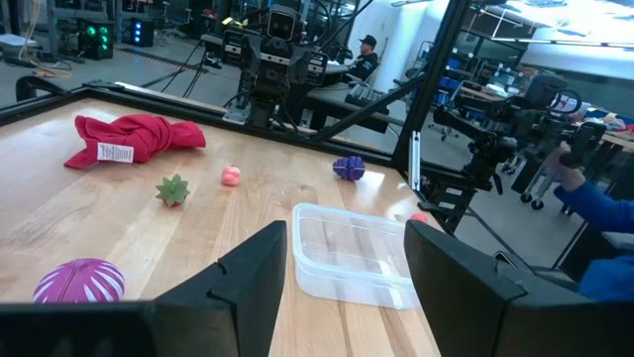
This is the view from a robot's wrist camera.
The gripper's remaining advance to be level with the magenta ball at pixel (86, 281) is 4 in.
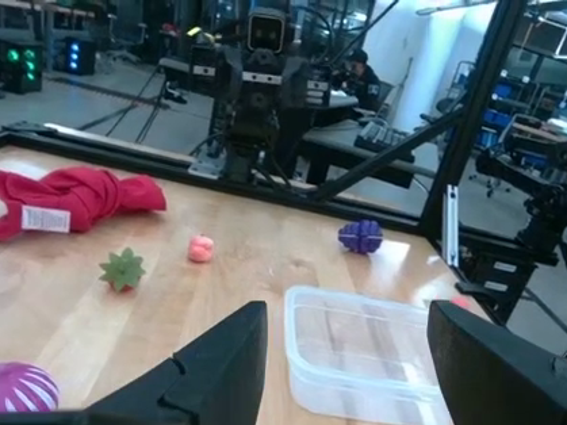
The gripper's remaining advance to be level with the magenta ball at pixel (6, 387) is 4 in.
